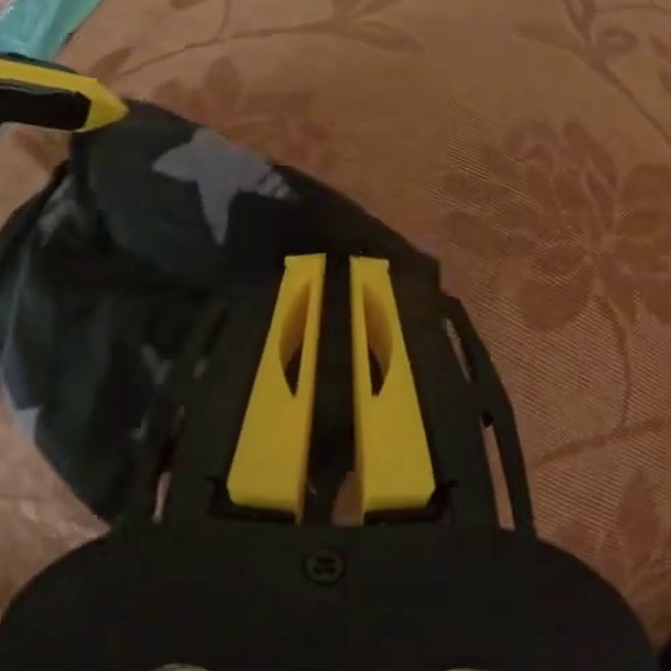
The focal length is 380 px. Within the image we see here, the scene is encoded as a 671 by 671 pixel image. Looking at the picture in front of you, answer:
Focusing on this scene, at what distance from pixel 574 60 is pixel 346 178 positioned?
0.199 meters

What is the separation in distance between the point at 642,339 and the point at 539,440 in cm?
8.3

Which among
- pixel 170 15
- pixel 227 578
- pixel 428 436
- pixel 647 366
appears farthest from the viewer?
pixel 170 15

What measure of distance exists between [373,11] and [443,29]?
0.179 ft

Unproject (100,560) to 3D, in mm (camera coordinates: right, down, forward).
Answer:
(-35, 36, 48)

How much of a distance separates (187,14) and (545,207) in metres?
0.313

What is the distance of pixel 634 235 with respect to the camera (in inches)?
7.15

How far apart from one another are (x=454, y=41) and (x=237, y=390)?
26.7 centimetres

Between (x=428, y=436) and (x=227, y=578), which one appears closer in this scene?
(x=227, y=578)

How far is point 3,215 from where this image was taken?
215mm

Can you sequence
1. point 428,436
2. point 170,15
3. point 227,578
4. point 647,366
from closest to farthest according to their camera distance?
point 227,578
point 428,436
point 647,366
point 170,15

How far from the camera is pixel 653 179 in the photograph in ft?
0.602

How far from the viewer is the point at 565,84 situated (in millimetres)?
196

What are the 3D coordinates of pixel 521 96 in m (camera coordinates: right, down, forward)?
(0.122, -0.147, 0.197)

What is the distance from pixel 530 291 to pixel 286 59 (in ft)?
0.707

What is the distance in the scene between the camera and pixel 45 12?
0.243 m

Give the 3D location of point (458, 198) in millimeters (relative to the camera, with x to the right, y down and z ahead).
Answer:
(68, -72, 193)

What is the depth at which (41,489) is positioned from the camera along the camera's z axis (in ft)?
0.618

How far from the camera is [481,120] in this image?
0.197 m

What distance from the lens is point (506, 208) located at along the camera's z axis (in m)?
0.190

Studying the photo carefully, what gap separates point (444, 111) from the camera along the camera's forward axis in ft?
0.657

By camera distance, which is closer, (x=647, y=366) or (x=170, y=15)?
(x=647, y=366)

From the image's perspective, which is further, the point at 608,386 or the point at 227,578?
the point at 608,386
